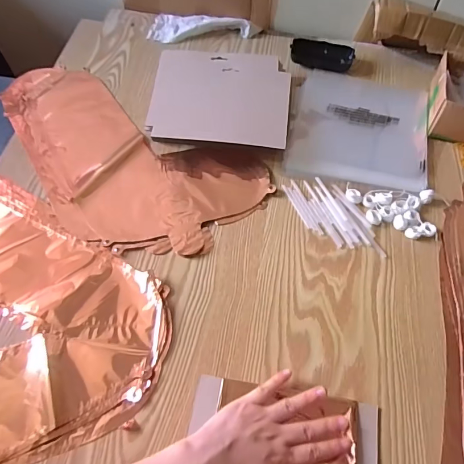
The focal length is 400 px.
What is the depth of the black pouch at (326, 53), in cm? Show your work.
Edges: (290, 48), (355, 58)
Actual size ≈ 11.5 cm
Size in pixels = √((355 - 290)² + (58 - 48)²) = 66 px
Depth = focal length · actual size / size in pixels = 400 · 11.5 / 66 = 69.7 cm
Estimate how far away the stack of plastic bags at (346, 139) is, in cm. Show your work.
Edges: (289, 123), (427, 143)
Actual size ≈ 22.0 cm
Size in pixels = √((427 - 289)² + (143 - 123)²) = 139 px
Depth = focal length · actual size / size in pixels = 400 · 22.0 / 139 = 63.3 cm
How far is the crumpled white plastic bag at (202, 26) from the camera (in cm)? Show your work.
Edges: (149, 27), (261, 31)
Actual size ≈ 20.3 cm
Size in pixels = √((261 - 149)² + (31 - 27)²) = 112 px
Depth = focal length · actual size / size in pixels = 400 · 20.3 / 112 = 72.5 cm
